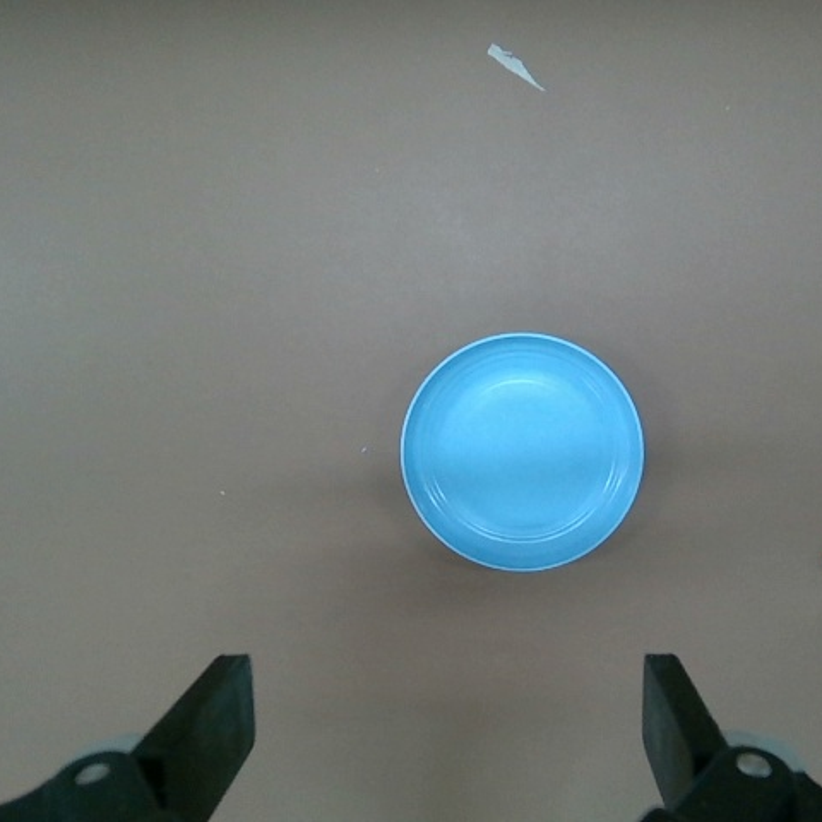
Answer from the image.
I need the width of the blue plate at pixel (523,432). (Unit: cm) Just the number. 20
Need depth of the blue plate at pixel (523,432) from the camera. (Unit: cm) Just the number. 55
